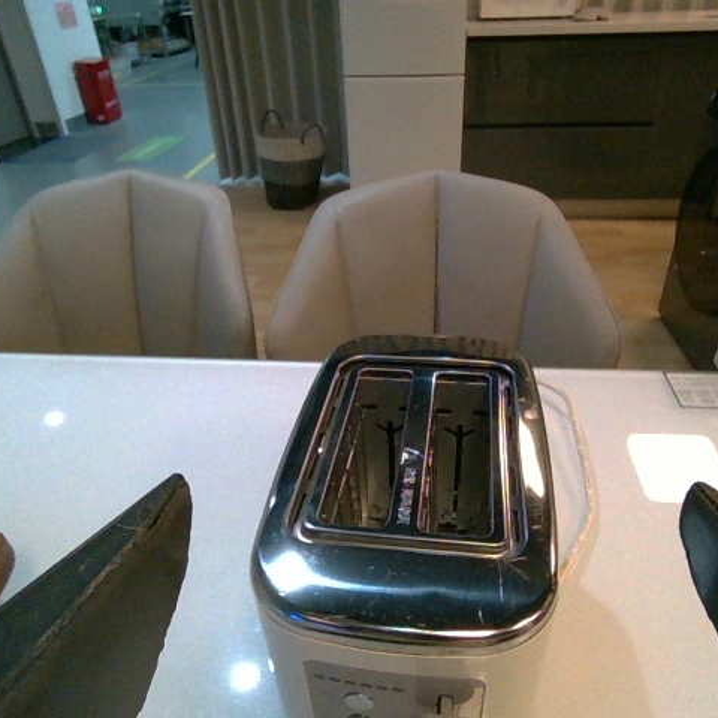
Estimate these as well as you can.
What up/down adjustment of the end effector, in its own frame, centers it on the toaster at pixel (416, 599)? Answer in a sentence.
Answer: In the gripper frame, the vertical correction needed to align with the toaster at pixel (416, 599) is 6.3 in down.
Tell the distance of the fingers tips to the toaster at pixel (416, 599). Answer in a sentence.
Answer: The gap from the gripper tips to the toaster at pixel (416, 599) is around 7.6 in.
